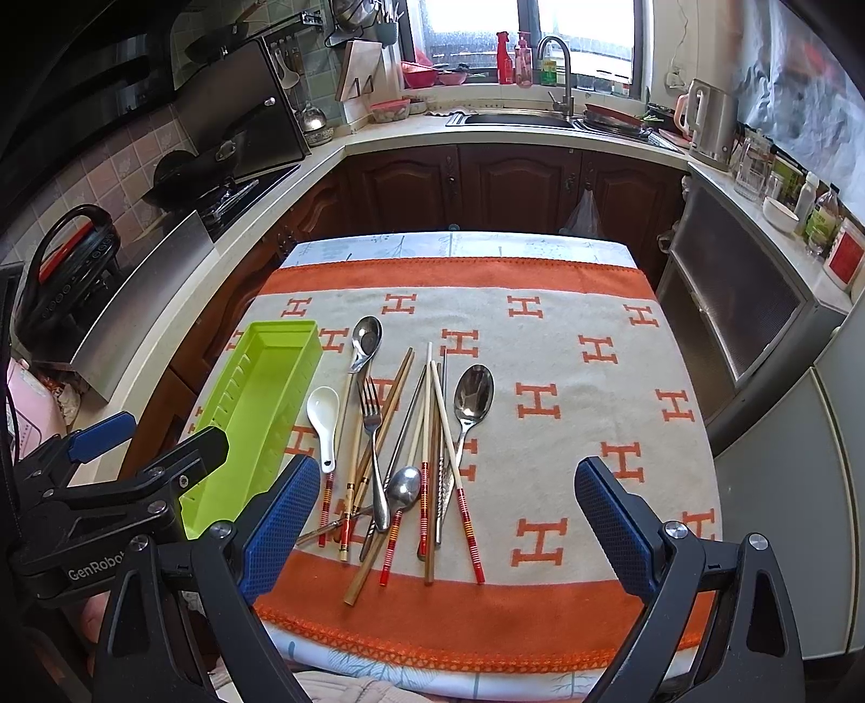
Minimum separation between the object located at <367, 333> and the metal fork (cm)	2
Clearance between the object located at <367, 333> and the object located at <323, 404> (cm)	3
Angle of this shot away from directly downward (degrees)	41
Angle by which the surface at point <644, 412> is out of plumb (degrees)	90
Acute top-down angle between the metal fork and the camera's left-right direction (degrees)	78
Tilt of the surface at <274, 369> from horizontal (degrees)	1
